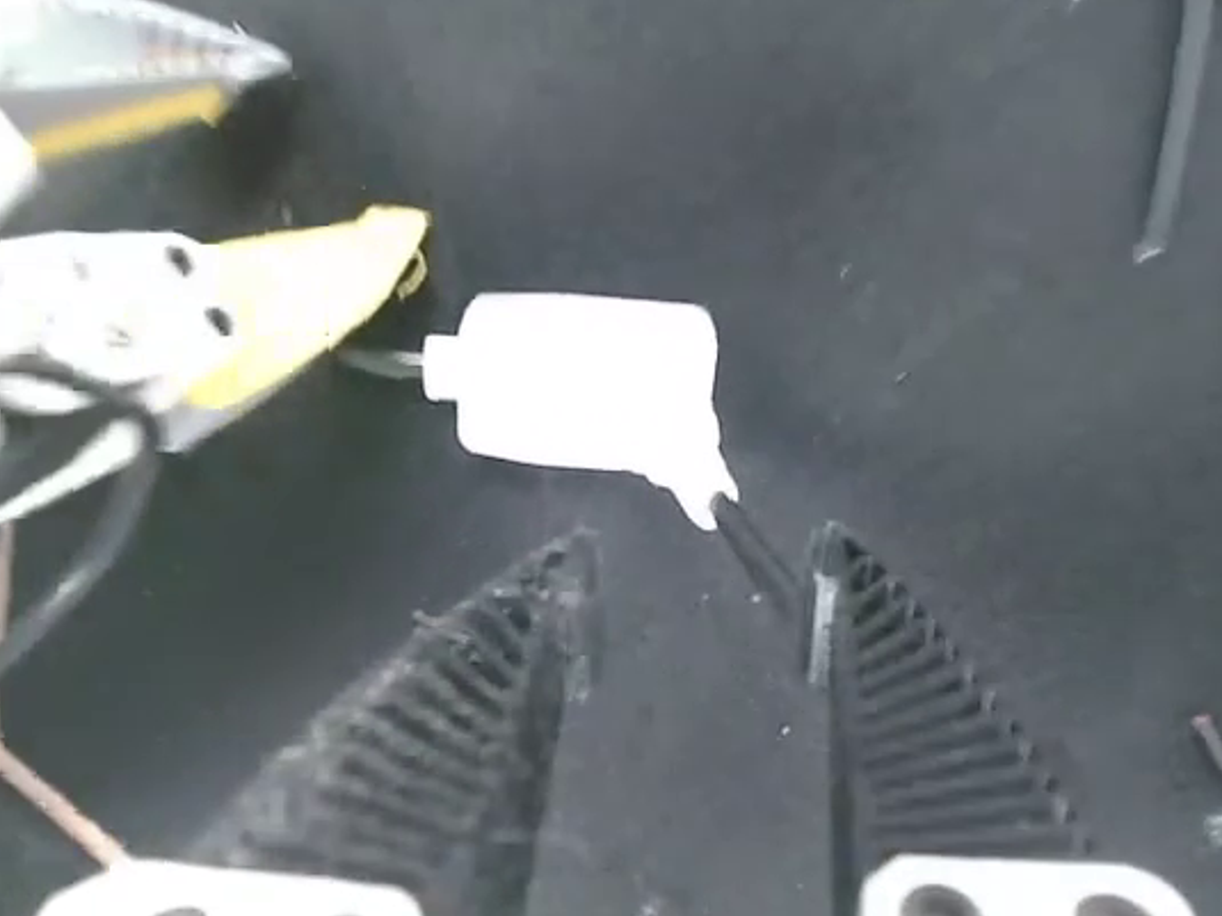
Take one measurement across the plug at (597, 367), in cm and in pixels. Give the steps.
True size ≈ 3.5 cm
Opposite edges: (565, 467), (620, 300)
Apparent size = √((620 - 565)² + (467 - 300)²) = 176 px
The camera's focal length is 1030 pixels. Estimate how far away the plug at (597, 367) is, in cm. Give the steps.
Distance = focal length × true size / apparent size = 1030 × 3.5 / 176 = 20.5 cm
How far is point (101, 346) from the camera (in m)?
0.15
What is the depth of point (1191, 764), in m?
0.25
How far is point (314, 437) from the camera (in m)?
0.22
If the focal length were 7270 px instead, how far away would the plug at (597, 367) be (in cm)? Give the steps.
Distance = focal length × true size / apparent size = 7270 × 3.5 / 176 = 144.6 cm
